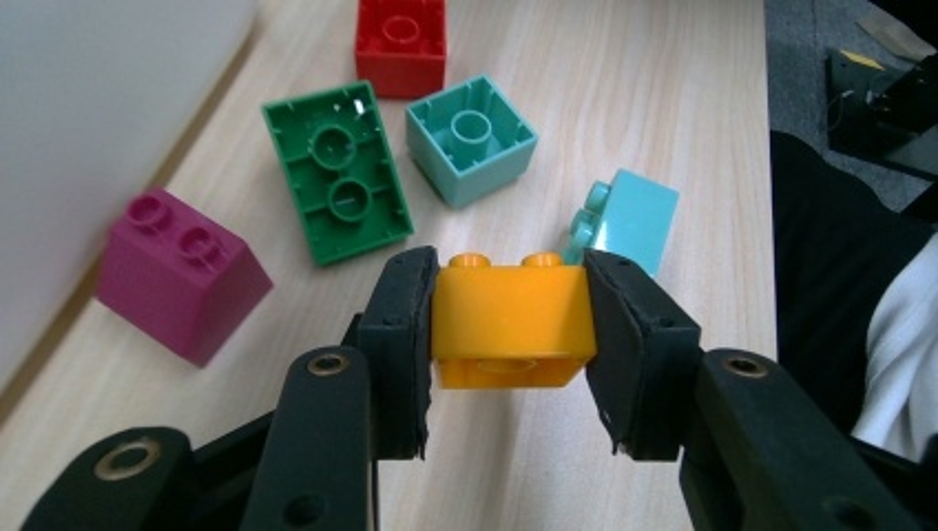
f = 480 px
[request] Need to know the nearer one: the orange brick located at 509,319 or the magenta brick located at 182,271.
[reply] The orange brick, I think.
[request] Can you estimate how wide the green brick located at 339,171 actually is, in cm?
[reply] About 3.1 centimetres across.
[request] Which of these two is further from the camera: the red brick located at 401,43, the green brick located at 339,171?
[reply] I'd go with the red brick.
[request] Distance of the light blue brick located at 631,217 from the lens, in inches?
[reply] 5.4 inches from the camera.
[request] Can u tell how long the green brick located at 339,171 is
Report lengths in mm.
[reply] I make the green brick located at 339,171 about 48 millimetres.
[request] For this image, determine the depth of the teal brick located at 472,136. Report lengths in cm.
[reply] 16.4 centimetres.
